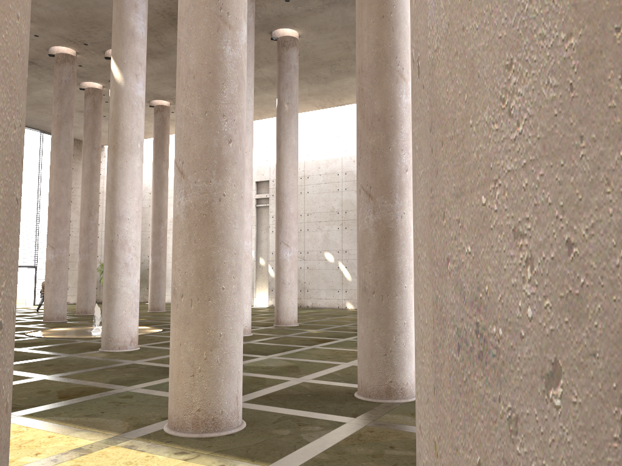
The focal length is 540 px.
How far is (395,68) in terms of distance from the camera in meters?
7.50

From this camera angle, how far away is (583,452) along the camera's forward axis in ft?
3.29

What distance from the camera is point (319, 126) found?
98.8ft

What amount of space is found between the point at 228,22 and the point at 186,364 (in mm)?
3757

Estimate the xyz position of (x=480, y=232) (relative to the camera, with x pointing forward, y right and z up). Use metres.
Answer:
(1.15, 0.36, 0.00)

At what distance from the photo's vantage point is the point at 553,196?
1.06 meters

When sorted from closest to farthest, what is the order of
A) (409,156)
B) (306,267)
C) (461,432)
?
(461,432), (409,156), (306,267)

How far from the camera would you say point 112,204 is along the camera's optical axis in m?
12.3

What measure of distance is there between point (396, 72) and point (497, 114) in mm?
6718

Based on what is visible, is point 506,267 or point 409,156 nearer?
point 506,267

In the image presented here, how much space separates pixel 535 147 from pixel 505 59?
20 centimetres

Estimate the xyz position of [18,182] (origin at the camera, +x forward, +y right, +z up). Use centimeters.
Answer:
(168, -91, 16)

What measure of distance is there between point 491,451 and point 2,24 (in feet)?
5.63

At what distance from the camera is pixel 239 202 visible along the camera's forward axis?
5.98m

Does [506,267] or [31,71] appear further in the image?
[31,71]

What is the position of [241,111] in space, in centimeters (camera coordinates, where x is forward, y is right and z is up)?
(608, -79, 137)

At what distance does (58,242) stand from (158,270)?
658 cm

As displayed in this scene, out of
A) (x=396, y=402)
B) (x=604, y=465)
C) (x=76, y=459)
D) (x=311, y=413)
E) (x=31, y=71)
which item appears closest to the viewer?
(x=604, y=465)

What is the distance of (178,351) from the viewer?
5689mm

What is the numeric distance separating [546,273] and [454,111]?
42 cm

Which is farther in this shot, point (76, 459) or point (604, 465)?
point (76, 459)

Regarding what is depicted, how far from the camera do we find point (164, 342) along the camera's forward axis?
13651 millimetres

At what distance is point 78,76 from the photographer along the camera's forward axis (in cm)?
2380
